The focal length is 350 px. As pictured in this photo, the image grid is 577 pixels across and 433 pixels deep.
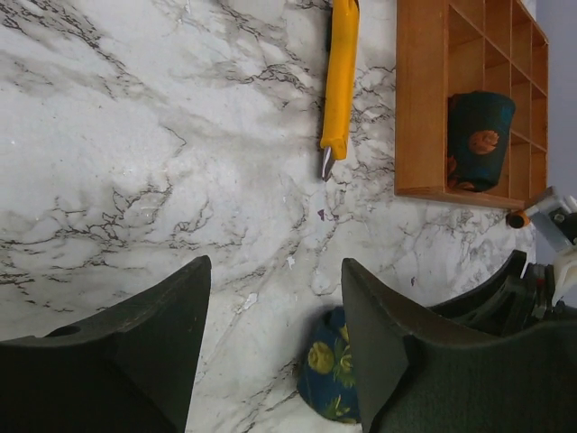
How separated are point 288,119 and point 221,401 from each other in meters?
0.190

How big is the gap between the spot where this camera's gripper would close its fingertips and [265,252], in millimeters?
89

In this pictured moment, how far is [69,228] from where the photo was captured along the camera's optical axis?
0.529 ft

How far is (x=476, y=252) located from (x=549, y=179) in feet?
1.053

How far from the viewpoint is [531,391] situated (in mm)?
37

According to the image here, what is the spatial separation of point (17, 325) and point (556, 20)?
0.889m

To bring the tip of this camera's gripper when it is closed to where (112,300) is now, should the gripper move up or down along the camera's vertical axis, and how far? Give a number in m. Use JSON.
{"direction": "down", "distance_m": 0.021}

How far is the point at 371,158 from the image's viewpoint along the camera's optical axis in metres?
0.316

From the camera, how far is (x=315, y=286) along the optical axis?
0.881 ft

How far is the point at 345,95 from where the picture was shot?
25.9 cm

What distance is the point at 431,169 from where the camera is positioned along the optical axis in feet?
1.023

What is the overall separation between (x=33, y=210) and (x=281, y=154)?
14.7 cm

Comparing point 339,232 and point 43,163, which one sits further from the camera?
point 339,232

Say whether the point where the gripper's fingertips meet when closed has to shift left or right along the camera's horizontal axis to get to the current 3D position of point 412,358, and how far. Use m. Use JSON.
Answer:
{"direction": "right", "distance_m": 0.028}

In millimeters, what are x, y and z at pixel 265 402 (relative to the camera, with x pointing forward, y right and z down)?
(238, -18, 123)

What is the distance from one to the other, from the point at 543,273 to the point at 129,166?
28.4 cm

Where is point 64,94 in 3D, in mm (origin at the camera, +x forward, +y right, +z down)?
(159, -104, -58)

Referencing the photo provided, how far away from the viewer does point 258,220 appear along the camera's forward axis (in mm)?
233

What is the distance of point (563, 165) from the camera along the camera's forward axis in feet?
2.107

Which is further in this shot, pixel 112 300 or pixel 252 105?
pixel 252 105

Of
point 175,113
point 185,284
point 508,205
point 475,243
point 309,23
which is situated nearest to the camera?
point 185,284

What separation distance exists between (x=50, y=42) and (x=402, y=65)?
28.8 cm

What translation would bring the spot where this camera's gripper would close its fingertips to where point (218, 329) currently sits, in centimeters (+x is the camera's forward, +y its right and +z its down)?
(6.4, -3.7, 4.7)

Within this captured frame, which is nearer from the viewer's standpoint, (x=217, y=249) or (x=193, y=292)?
(x=193, y=292)

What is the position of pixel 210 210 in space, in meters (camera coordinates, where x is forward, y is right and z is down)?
(0.210, -0.048, -0.006)

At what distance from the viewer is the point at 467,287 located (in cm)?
45.7

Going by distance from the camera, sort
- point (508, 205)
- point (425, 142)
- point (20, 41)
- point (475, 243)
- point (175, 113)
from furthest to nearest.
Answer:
point (475, 243) → point (508, 205) → point (425, 142) → point (175, 113) → point (20, 41)
